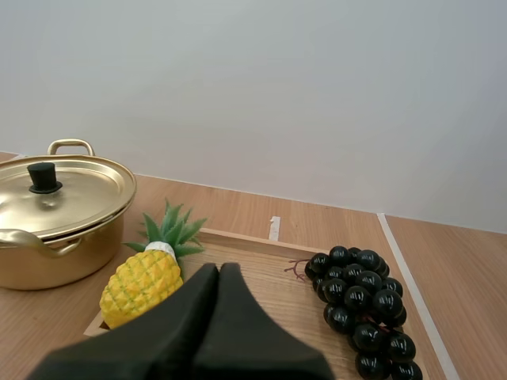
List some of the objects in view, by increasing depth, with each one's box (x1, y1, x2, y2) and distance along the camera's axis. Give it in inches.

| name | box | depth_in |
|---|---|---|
| black grape bunch | [305, 246, 423, 380] | 9.1 |
| yellow toy pineapple | [100, 202, 206, 329] | 9.2 |
| gold metal pot | [0, 139, 136, 290] | 11.0 |
| wooden tray | [85, 229, 360, 380] | 13.2 |

